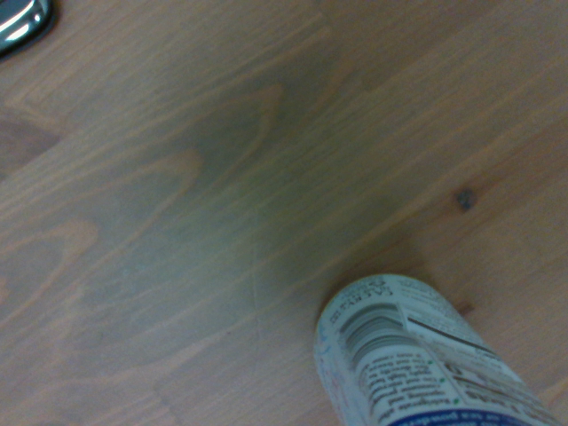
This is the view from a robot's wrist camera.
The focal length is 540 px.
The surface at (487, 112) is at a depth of 19.7 centimetres.
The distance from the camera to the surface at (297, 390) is 20.9 centimetres.
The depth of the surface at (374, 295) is 18.4 centimetres.
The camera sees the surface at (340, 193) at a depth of 19.8 centimetres.
